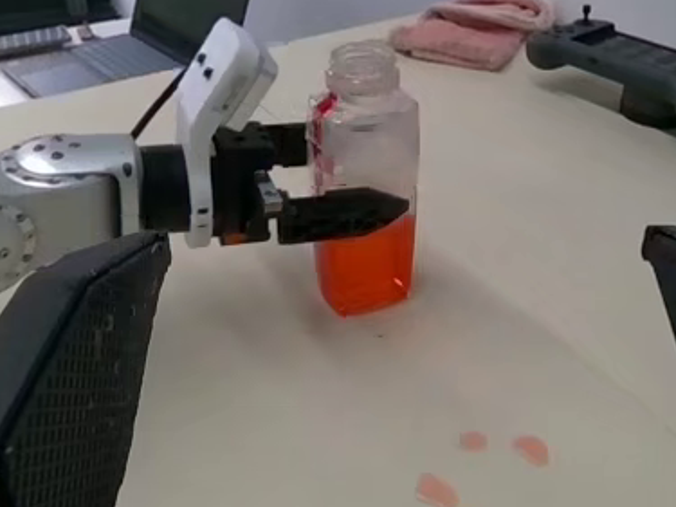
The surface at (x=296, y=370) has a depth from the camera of 40.2 cm.
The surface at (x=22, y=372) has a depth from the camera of 6.5 cm.
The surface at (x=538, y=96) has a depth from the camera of 71.9 cm.
